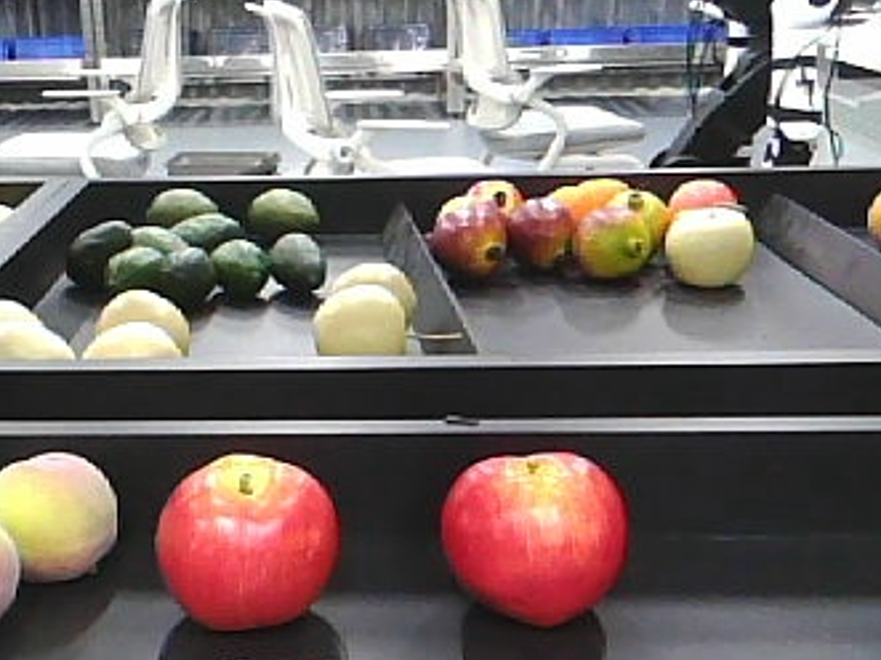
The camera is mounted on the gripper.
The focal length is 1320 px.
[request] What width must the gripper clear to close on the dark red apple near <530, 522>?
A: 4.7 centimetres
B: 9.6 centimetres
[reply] B
